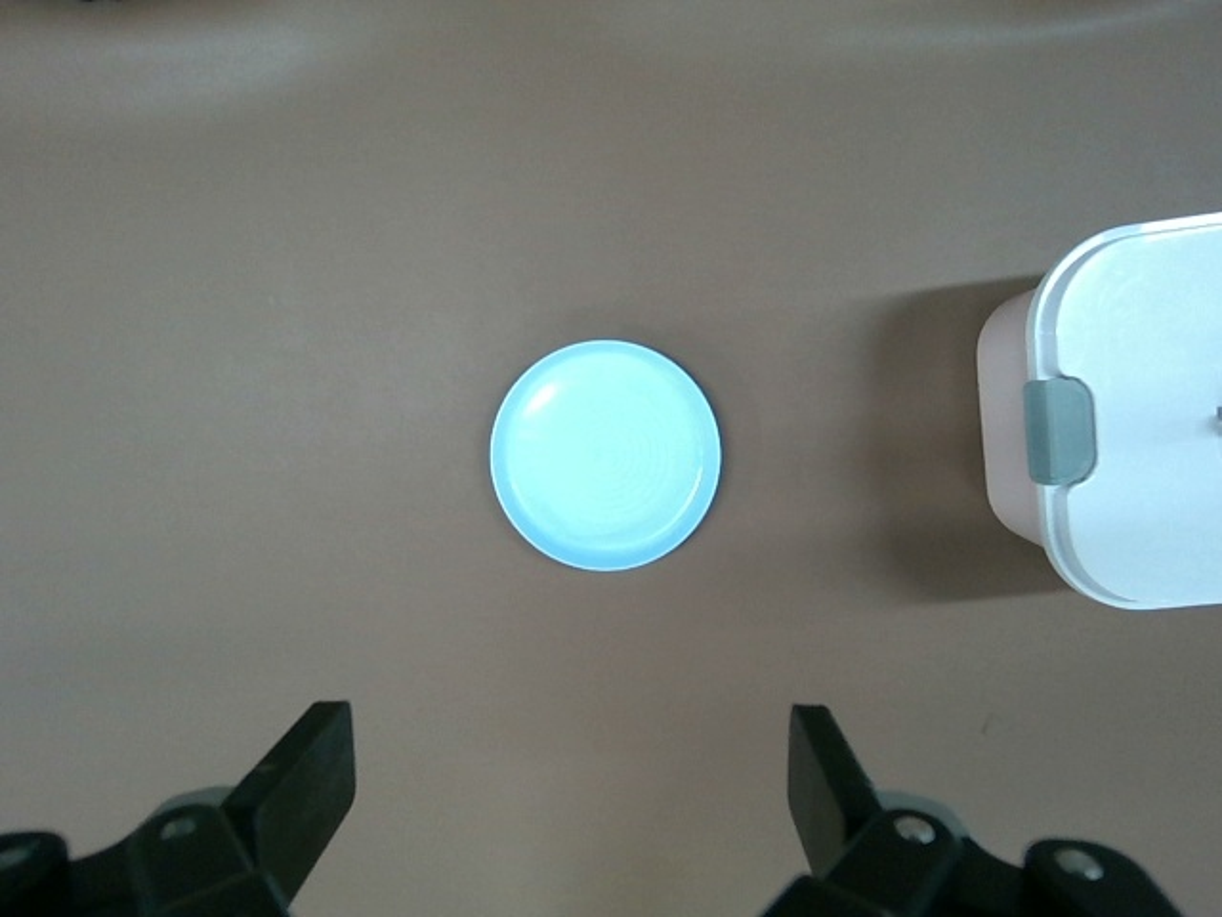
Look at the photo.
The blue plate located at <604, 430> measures 18.5 cm across.
